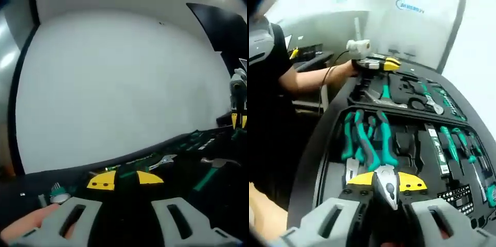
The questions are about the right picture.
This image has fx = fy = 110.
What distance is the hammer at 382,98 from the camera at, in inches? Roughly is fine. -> Approximately 10in.
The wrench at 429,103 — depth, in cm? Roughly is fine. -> Approximately 28cm.
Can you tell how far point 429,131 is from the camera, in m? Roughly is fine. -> Approximately 0.20m.
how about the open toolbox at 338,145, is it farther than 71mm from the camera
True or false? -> True.
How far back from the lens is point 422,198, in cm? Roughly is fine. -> Approximately 6cm.
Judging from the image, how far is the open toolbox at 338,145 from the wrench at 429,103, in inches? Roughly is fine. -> Approximately 10in.
